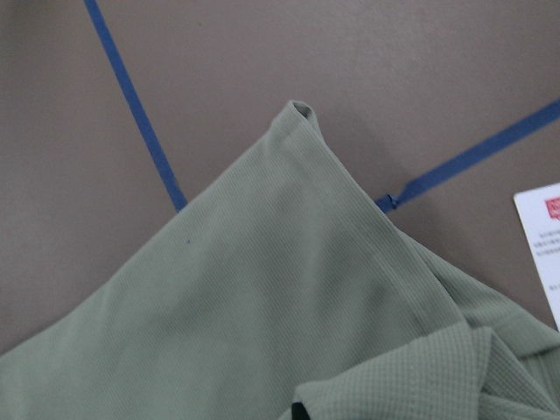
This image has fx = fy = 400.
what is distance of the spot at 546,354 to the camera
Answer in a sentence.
From where the picture was taken, the spot at 546,354 is about 20.9 centimeters away.
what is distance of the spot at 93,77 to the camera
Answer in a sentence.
From where the picture was taken, the spot at 93,77 is about 32.3 centimeters away.
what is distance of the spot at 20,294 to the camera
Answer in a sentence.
From where the picture was taken, the spot at 20,294 is about 30.5 centimeters away.
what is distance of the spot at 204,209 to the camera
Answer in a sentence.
From where the picture was taken, the spot at 204,209 is about 27.5 centimeters away.
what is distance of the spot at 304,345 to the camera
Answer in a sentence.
From where the picture was taken, the spot at 304,345 is about 24.3 centimeters away.
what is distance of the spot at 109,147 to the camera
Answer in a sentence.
From where the picture was taken, the spot at 109,147 is about 30.6 centimeters away.
